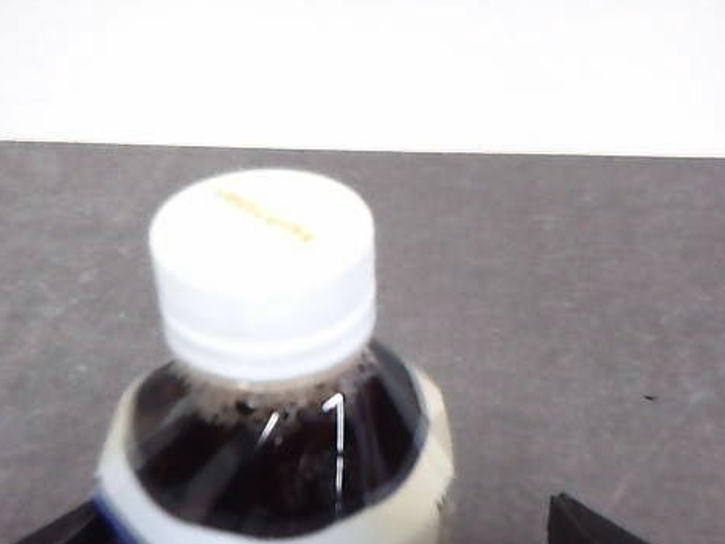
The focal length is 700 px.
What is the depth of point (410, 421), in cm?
11.1
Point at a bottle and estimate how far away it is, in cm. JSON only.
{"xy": [274, 471], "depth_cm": 10.0}
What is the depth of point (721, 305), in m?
0.420
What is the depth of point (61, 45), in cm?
55.3
